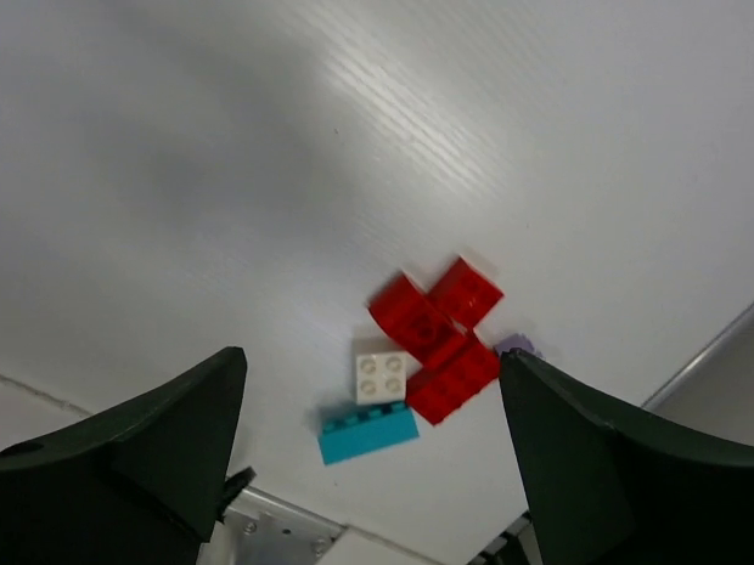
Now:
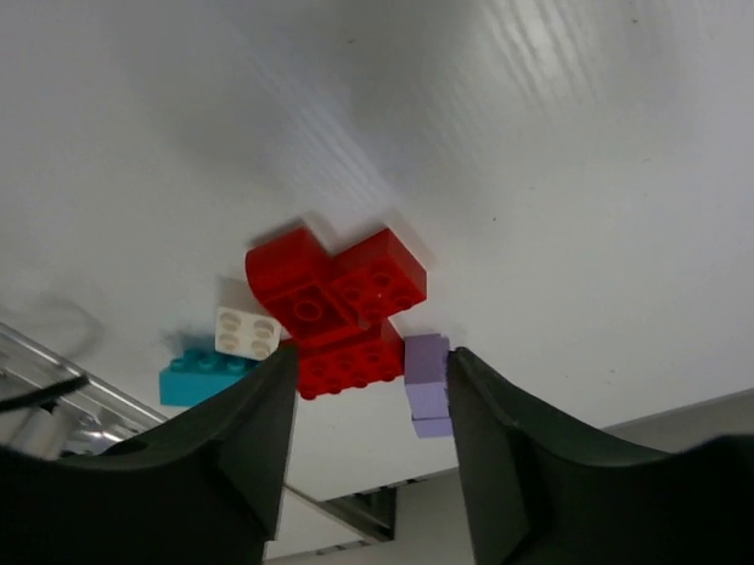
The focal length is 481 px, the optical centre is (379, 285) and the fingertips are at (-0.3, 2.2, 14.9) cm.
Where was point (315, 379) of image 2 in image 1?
[440, 399]
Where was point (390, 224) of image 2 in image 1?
[461, 252]
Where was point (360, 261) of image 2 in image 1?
[450, 283]
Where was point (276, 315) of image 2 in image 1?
[404, 345]
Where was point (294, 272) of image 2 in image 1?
[407, 306]
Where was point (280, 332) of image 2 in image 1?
[406, 363]
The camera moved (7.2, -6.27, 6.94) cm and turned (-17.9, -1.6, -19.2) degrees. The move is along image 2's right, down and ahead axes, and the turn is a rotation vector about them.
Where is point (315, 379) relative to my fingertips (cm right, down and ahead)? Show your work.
Match in image 1: (440, 399)
Lens distortion: small
With the camera's turn undone = (440, 399) rotated by (17.9, 1.6, 19.2) degrees = (436, 265)
Parallax in x = 436 - 315 = 121 px
Pixels from centre = 436 - 379 = 57 px
Depth = (focal length × move right - pixels from centre × move ahead) / parallax = (481 × 7.2 - 57 × 6.94) / 121 = (3463.2 - 395.58) / 121 = 3067.62 / 121 = 25.4 cm
Right of the camera = (x - centre x) × depth / focal length = (315 - 379) × 25.4 / 481 = -3.4 cm
Down from the camera = (y - centre y) × depth / focal length = (379 - 285) × 25.4 / 481 = 5.0 cm
Offset = (right, down, depth) - fingertips = (-3.4, 5.0, 25.4) - (-0.3, 2.2, 14.9) = (-3.1, 2.8, 10.5) cm
Between the fingers? no
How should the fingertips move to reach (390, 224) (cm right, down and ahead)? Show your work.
Match in image 1: (461, 252)
Lens distortion: small
With the camera's turn undone = (461, 252) rotated by (17.9, 1.6, 19.2) degrees = (513, 129)
Parallax in x = 513 - 390 = 123 px
Pixels from centre = 513 - 379 = 134 px
Depth = (focal length × move right - pixels from centre × move ahead) / parallax = (481 × 7.2 - 134 × 6.94) / 123 = (3463.2 - 929.96) / 123 = 2533.24 / 123 = 20.6 cm
Right of the camera = (x - centre x) × depth / focal length = (390 - 379) × 20.6 / 481 = 0.5 cm
Down from the camera = (y - centre y) × depth / focal length = (224 - 285) × 20.6 / 481 = -2.6 cm
Offset = (right, down, depth) - fingertips = (0.5, -2.6, 20.6) - (-0.3, 2.2, 14.9) = (0.8, -4.8, 5.7) cm
Between the fingers? no
